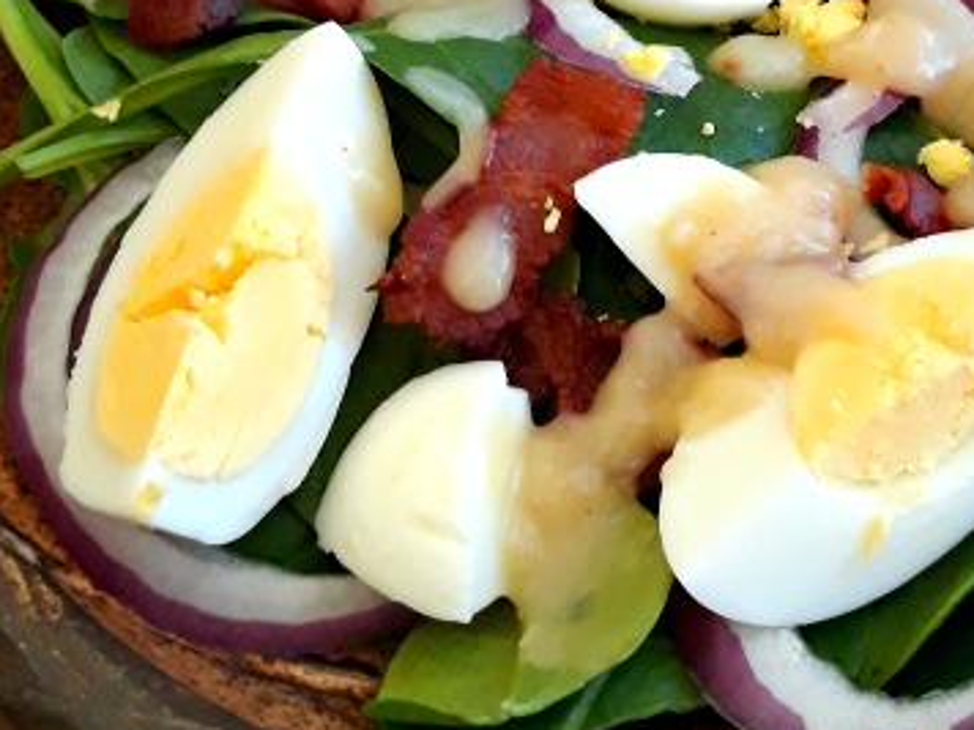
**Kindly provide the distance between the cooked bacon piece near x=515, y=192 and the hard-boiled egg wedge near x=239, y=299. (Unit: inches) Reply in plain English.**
The distance is about 1.1 inches.

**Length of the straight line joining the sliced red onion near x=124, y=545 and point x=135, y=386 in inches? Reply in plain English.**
Roughly 0.6 inches.

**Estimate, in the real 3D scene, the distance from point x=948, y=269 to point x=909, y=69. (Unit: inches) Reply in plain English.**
Roughly 1.3 inches.

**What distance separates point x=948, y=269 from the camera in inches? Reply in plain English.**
The camera is 11.7 inches from point x=948, y=269.

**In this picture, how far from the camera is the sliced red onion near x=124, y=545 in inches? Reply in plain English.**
Depth: 11.5 inches.

